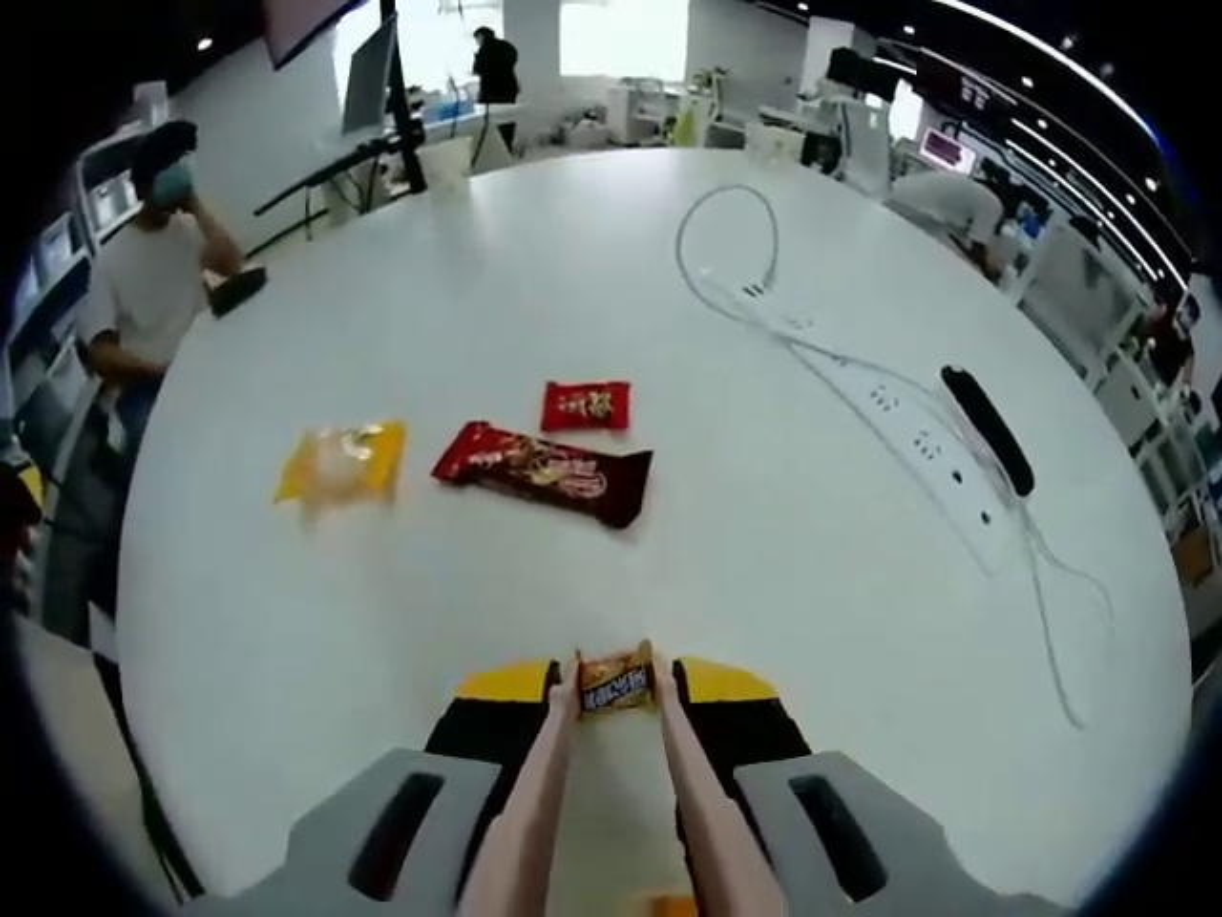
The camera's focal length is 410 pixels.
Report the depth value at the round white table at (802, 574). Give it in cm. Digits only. 15.9
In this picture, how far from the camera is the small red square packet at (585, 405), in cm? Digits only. 19.3
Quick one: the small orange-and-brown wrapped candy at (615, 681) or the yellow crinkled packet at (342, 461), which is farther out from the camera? yellow crinkled packet
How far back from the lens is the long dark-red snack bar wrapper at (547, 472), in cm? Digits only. 16.9
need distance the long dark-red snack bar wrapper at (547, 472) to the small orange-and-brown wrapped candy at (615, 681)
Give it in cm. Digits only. 8.9
